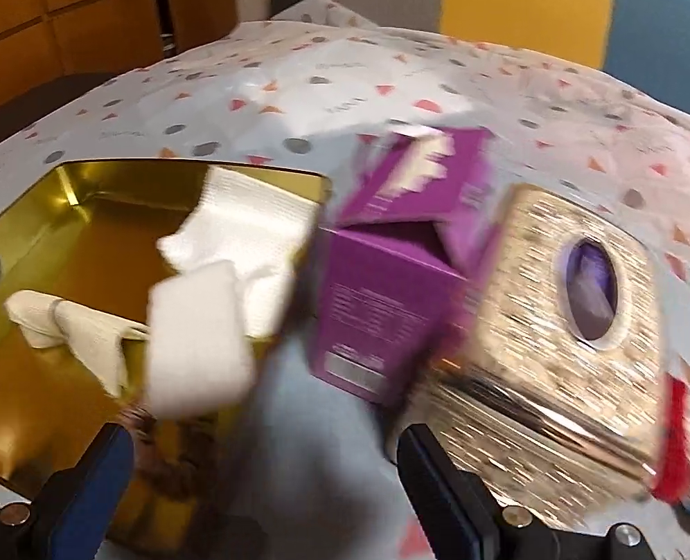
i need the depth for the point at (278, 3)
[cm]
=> 109.5 cm.
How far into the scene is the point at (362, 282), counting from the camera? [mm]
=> 186 mm.
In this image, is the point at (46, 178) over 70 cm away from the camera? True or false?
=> False.
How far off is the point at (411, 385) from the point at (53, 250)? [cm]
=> 32.7 cm.
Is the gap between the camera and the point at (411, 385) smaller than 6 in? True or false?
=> False.
